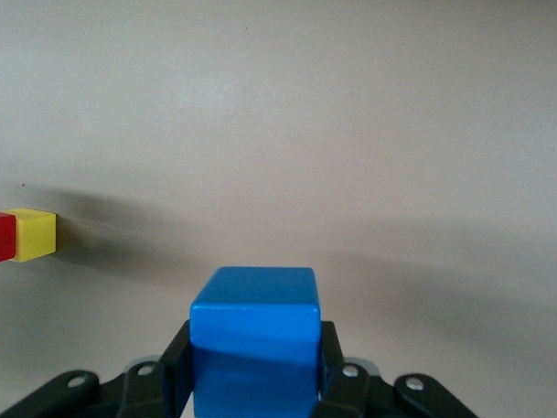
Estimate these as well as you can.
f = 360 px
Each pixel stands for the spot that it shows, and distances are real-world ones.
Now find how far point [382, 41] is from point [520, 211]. 211 mm
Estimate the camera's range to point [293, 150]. 369 mm
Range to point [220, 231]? 396 mm
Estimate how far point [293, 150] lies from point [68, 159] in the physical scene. 270 mm
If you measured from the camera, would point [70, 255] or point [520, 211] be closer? point [520, 211]
